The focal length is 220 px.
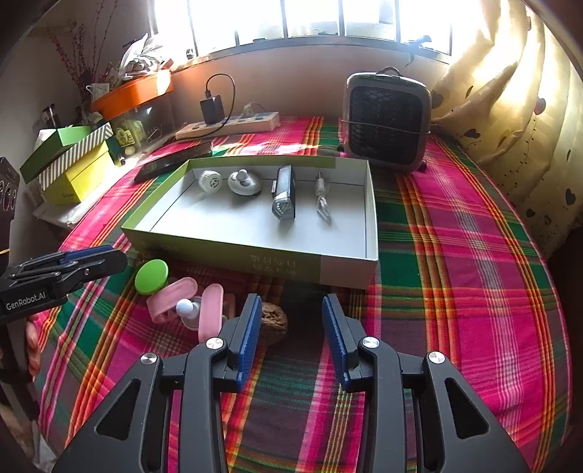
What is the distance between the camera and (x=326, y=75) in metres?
0.428

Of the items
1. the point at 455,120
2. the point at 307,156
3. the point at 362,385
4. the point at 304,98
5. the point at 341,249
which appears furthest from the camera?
the point at 304,98

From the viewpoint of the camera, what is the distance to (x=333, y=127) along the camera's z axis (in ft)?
1.382

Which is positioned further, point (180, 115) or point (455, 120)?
point (180, 115)

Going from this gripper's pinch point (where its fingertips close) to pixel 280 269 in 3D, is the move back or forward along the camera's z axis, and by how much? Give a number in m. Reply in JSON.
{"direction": "forward", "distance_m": 0.033}

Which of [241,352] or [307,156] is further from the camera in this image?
[307,156]

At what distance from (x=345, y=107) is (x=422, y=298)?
24.9 centimetres

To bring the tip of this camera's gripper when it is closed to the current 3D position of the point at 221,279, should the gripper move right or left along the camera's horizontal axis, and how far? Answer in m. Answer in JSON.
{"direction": "left", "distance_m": 0.058}

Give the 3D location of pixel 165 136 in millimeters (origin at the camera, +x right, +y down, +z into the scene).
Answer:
(-385, -334, 559)

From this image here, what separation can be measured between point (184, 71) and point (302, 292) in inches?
28.56

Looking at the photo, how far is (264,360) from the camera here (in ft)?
0.436

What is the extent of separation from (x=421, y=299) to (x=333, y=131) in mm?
372

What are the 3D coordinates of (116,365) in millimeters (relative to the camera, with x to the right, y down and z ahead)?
(-146, 102, 124)

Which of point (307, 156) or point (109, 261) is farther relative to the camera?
point (307, 156)

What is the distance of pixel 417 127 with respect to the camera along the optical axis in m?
0.214

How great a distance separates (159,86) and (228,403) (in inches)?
28.08

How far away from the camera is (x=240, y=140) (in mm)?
402

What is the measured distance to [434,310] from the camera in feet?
0.463

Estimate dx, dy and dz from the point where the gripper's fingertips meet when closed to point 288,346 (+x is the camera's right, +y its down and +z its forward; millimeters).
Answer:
(-2, 32, 9)

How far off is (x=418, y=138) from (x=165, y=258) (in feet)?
1.045

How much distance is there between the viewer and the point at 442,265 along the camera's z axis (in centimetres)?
16.8

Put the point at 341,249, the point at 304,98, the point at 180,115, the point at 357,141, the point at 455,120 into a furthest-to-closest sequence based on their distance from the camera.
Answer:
the point at 180,115 > the point at 304,98 > the point at 455,120 > the point at 357,141 > the point at 341,249

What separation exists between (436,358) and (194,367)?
8.7 cm

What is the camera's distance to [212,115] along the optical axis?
0.437 metres

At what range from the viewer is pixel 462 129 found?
13.94 inches

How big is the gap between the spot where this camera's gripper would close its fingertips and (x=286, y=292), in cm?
3.8

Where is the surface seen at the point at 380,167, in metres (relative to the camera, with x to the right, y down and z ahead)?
(0.126, -0.105, 0.279)
